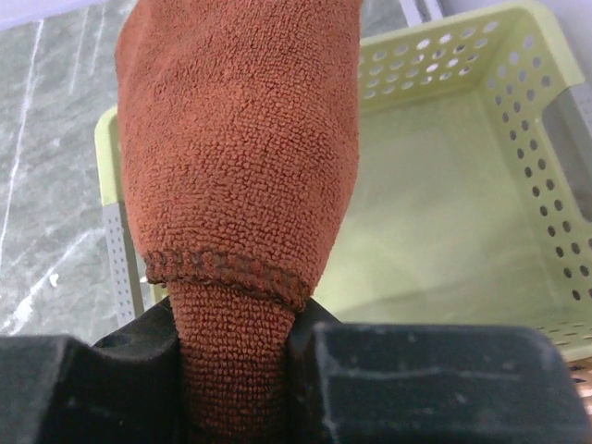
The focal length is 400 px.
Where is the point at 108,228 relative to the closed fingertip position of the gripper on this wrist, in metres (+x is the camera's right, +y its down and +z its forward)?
(-0.098, -0.014, 0.089)

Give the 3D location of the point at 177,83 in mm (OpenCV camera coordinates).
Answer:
(-28, -33, 93)

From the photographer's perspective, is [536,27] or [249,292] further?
[536,27]

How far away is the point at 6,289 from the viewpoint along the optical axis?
311 millimetres

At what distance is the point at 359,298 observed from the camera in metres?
0.298

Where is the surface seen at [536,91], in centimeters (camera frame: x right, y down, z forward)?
(15.5, -8.5, 27.0)

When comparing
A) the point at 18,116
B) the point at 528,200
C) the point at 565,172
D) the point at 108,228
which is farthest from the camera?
the point at 18,116

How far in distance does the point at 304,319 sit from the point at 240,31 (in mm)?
67

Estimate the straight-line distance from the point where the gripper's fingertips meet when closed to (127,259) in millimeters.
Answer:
117

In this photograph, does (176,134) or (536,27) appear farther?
(536,27)

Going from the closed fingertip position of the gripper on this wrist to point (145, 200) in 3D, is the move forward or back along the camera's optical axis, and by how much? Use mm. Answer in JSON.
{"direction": "back", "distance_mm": 63}

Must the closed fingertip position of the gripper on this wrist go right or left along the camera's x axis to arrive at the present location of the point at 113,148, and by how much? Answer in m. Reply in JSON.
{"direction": "left", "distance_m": 0.101}

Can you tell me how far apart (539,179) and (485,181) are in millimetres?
36

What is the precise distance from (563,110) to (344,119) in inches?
8.64

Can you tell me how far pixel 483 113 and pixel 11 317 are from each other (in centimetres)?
40.8

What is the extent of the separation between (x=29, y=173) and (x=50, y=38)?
0.134 m

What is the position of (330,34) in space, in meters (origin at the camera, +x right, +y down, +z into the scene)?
(0.009, -0.047, 0.102)

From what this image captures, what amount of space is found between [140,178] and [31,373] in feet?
0.212

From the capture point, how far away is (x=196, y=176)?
0.266ft

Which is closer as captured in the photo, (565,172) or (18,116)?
(565,172)

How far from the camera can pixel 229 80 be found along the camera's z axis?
0.292 ft

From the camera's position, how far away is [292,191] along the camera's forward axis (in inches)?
3.33

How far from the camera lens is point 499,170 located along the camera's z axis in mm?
314

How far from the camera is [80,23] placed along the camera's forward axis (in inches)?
14.22

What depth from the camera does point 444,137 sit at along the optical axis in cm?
32.0

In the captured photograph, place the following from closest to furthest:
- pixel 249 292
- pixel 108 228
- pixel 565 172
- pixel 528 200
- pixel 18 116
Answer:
pixel 249 292
pixel 108 228
pixel 565 172
pixel 528 200
pixel 18 116

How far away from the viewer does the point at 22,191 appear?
1.077ft
